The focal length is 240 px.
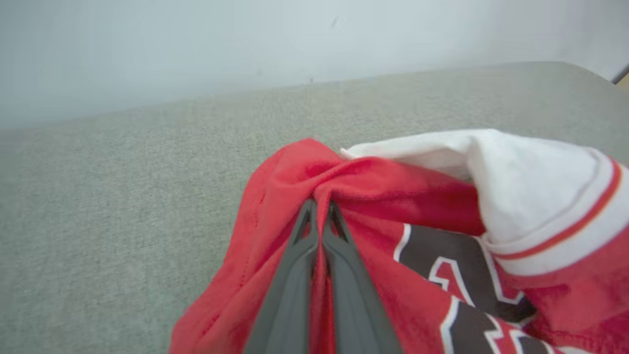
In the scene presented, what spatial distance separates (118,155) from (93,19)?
221 mm

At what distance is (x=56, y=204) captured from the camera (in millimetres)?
140

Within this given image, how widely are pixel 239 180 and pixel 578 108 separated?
39.8cm

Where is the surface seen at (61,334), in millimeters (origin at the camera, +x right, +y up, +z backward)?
(-111, -73, -98)

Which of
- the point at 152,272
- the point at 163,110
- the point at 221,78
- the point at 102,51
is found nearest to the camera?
the point at 152,272

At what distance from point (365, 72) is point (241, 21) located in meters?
0.247

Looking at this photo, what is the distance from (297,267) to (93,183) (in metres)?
0.162

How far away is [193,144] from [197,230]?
7.6cm

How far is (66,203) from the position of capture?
5.55 inches

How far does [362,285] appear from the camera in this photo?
2.49 inches

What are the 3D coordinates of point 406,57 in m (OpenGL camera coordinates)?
(0.184, 0.222, -0.475)

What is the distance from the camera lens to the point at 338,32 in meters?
0.387

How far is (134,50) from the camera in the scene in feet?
1.000

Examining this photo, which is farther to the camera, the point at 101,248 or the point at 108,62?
the point at 108,62

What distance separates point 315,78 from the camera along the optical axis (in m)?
0.439

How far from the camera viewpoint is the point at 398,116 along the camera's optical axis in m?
0.225

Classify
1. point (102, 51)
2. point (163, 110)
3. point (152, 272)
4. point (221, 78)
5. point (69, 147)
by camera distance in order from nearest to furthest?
point (152, 272), point (69, 147), point (163, 110), point (102, 51), point (221, 78)

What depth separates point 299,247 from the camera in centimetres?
7.7

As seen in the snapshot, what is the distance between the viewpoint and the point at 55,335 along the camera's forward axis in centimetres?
9.8

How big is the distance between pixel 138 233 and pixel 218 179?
0.052 m

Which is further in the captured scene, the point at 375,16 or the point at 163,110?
the point at 375,16

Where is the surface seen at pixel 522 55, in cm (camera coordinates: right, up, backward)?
(53.1, 29.1, -58.9)

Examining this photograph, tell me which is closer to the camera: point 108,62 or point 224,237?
point 224,237
